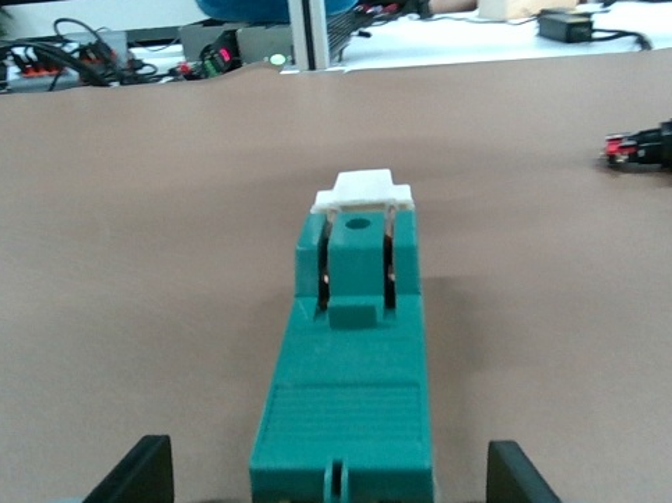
What is the depth value of point [611, 149]? Answer: 13.1 inches
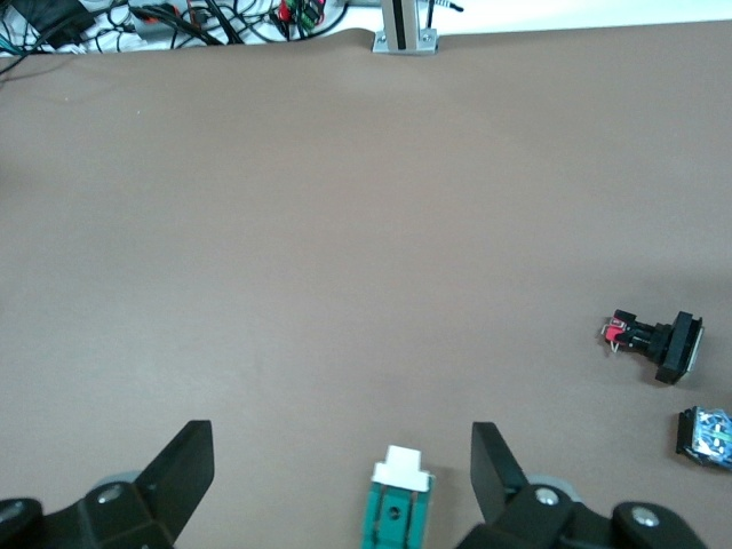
What is the depth value of point [94, 205]? Answer: 21.5 inches
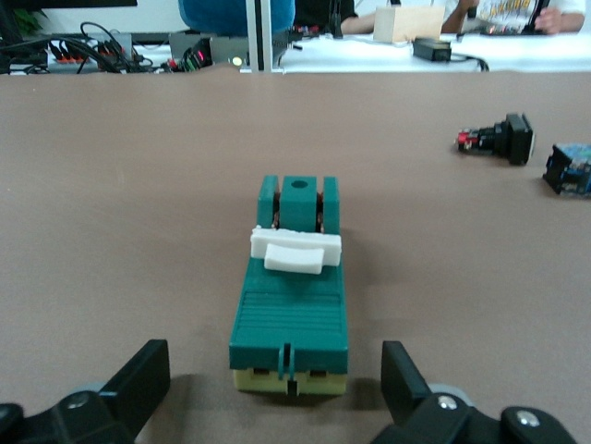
What is the depth value of point [175, 262]? Answer: 8.3 inches
